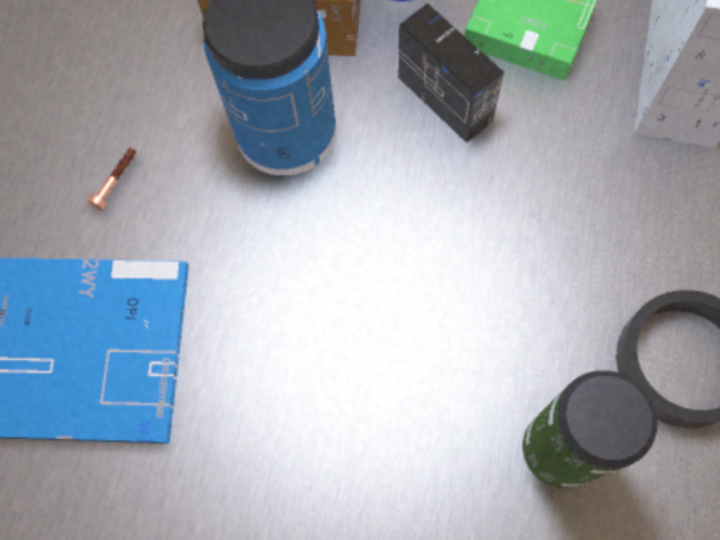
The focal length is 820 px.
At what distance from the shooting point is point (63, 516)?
56.6 cm

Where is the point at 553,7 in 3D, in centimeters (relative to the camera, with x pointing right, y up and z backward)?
(15.5, 21.1, -66.1)

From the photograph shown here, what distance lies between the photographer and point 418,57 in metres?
0.62

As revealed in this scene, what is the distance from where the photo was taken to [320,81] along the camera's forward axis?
0.55m

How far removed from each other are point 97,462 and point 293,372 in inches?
5.93

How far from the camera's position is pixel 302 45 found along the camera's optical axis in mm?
511

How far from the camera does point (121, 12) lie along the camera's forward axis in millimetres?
705

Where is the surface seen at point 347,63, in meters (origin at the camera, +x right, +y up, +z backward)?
(-0.010, 0.171, -0.680)

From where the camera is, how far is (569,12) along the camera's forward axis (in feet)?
2.16

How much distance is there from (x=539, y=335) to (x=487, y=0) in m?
0.27

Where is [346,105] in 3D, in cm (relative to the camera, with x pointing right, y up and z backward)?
(-1.1, 13.4, -66.7)

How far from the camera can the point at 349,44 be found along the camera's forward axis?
66.5cm

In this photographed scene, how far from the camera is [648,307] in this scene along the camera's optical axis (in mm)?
578

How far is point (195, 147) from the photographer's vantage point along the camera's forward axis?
658 millimetres
